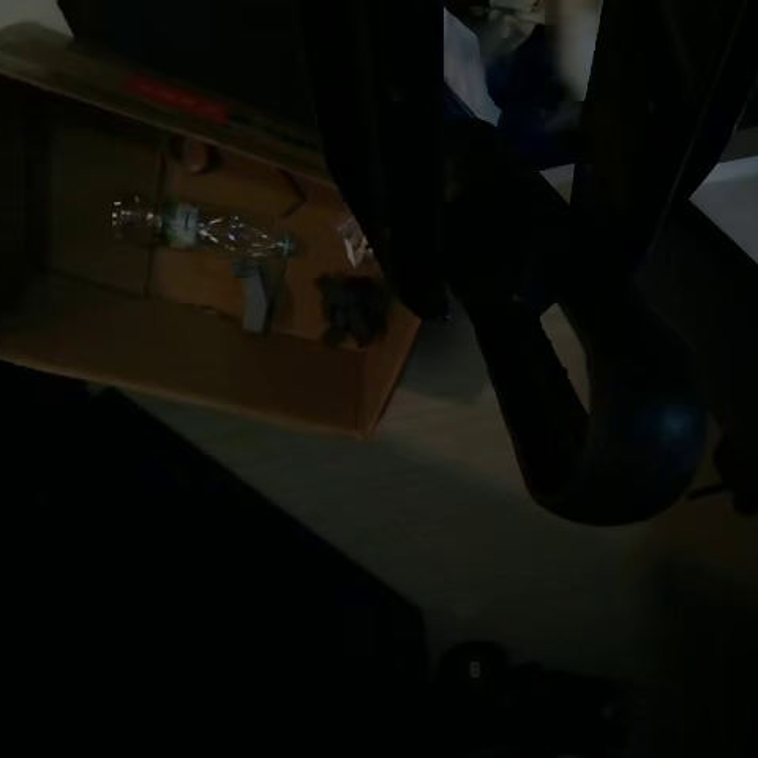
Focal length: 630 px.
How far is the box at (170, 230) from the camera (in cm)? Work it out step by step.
True size ≈ 29.9 cm
Opposite edges: (135, 389), (201, 94)
Size in the image = √((201 - 135)² + (389 - 94)²) = 302 px
Distance = focal length × true size / size in the image = 630 × 29.9 / 302 = 62.4 cm
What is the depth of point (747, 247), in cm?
55.4
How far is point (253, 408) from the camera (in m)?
0.68
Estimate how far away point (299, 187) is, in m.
0.69
